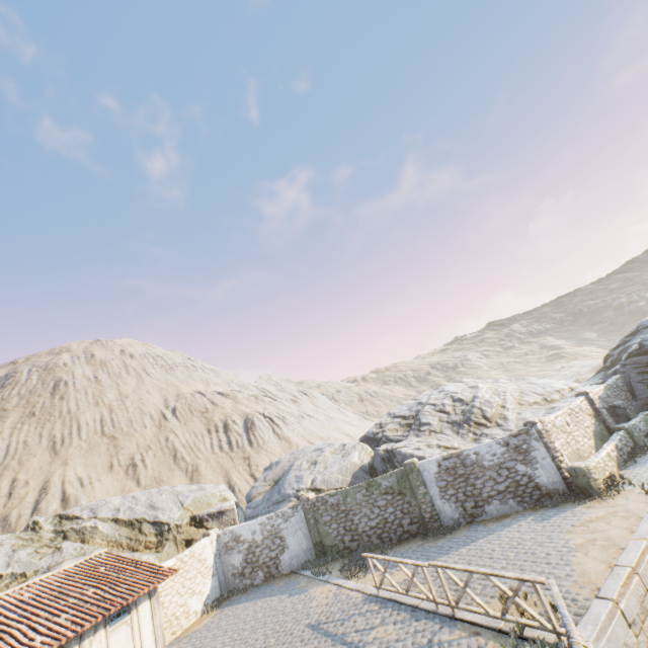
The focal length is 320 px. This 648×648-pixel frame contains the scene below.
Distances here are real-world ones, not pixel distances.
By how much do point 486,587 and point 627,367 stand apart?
17.3 m

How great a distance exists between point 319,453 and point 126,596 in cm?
1520

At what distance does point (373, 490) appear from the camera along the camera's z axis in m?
16.7

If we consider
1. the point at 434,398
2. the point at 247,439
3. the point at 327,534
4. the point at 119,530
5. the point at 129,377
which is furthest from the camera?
the point at 129,377

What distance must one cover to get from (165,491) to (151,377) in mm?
52927

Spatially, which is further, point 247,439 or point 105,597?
point 247,439

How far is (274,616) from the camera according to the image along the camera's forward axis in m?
12.9

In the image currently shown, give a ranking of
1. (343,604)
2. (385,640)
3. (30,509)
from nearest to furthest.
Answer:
1. (385,640)
2. (343,604)
3. (30,509)

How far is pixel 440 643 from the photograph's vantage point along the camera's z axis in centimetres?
805

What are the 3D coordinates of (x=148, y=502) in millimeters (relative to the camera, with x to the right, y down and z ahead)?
(-11505, 11703, 21219)

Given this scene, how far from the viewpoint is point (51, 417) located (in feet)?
163

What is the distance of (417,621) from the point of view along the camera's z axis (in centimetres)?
925

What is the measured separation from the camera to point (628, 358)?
20688 mm

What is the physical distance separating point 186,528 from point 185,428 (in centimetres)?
3392

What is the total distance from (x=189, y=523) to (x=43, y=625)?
11336 millimetres

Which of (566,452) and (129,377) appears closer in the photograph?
(566,452)

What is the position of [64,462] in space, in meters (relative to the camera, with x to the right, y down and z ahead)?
(-33.19, 17.66, 41.41)

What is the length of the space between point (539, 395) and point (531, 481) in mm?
13433

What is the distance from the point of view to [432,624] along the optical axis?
29.1 feet

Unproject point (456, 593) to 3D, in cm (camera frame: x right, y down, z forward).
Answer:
(401, 819, 984)

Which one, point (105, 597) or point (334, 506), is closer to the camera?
point (105, 597)

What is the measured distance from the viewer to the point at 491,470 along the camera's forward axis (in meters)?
14.8

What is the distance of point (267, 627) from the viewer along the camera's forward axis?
1221 cm
